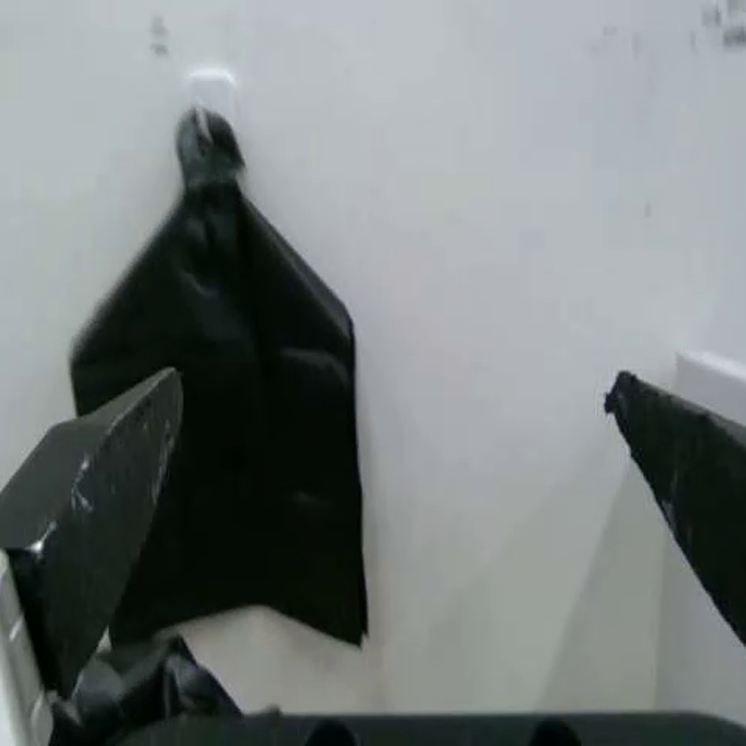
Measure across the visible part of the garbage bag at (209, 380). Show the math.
True size ≈ 28.0 cm
Edges: (74, 387), (353, 373)
Size in pixels = √((353 − 74)² + (387 − 373)²) = 279 px
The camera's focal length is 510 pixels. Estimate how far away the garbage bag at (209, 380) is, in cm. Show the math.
Distance from the camera = focal length × true size ÷ size in pixels = 510 × 28.0 ÷ 279 = 51.2 cm
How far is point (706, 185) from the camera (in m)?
0.472
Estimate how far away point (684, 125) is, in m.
0.466
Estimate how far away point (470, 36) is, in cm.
47.1
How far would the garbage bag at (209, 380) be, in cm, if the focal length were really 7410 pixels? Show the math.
Distance from the camera = focal length × true size ÷ size in pixels = 7410 × 28.0 ÷ 279 = 743.7 cm
